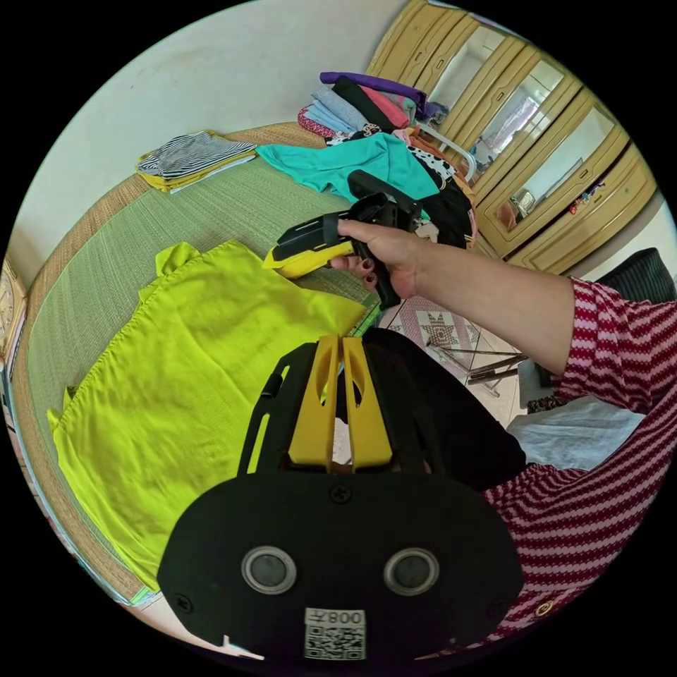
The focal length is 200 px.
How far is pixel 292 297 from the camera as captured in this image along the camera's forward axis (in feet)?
1.061

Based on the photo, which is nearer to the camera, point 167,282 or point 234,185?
point 167,282

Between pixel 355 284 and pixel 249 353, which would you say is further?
pixel 355 284

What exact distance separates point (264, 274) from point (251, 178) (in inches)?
17.02

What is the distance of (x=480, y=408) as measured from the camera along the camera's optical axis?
27.2cm

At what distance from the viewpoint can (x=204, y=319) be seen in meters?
0.270

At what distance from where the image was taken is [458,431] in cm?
25.1

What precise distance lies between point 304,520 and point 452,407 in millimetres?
300

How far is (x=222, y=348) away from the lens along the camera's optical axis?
0.876ft

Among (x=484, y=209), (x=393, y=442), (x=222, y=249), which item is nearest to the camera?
(x=393, y=442)

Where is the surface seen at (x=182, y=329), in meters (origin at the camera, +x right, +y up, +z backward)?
(-0.253, 0.024, -0.255)

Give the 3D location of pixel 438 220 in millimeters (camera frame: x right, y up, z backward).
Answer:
(328, 418, -540)

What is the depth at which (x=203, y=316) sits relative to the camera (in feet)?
0.890

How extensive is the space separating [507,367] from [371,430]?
1294 millimetres

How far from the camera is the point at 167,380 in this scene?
0.741 feet

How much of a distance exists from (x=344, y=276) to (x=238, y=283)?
0.670 feet

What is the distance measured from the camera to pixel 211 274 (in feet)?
0.967

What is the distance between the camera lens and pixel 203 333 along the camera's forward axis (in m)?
0.264

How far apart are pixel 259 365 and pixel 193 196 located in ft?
1.815

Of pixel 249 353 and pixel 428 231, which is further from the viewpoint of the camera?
pixel 428 231

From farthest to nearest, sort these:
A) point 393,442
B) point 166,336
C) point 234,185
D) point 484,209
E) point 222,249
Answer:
point 484,209 → point 234,185 → point 222,249 → point 166,336 → point 393,442

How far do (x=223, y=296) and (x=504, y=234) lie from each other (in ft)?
5.439

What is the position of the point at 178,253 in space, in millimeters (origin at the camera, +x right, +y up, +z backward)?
(-301, 168, -266)
